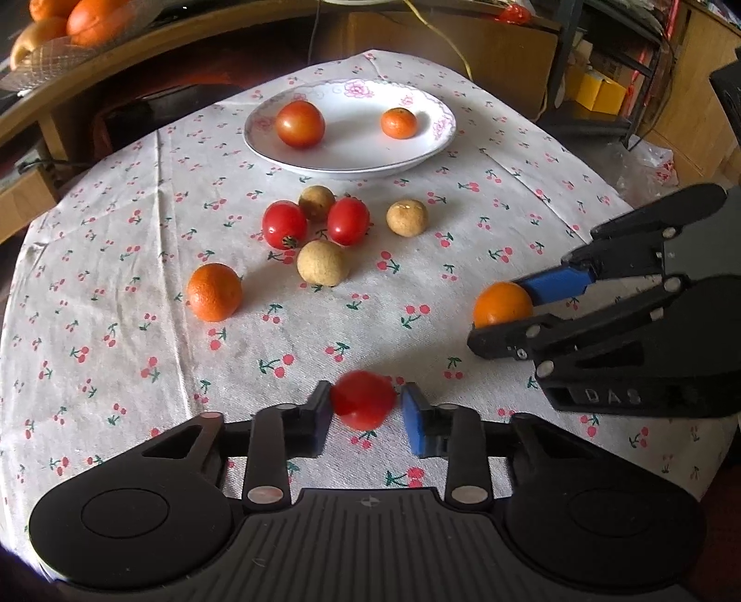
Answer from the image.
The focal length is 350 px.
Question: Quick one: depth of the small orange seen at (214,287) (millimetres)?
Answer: It's 170mm away.

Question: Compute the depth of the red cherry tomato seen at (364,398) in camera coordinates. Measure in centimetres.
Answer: That's 14cm.

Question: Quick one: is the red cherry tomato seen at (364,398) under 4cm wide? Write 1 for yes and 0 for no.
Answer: 1

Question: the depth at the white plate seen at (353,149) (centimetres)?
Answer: Around 27cm.

